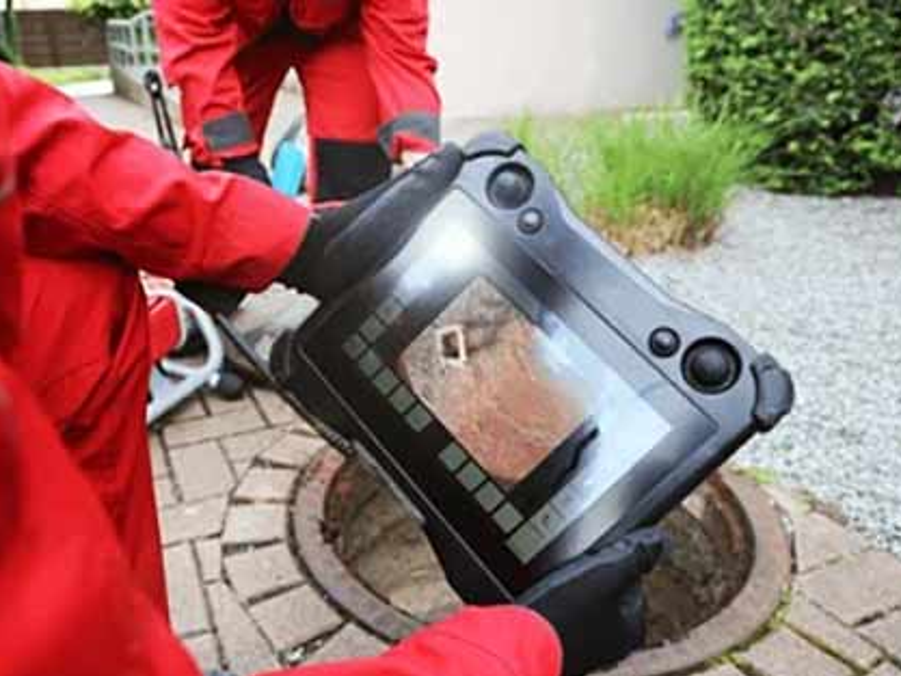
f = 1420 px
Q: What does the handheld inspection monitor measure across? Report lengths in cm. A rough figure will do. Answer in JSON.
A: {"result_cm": 34}
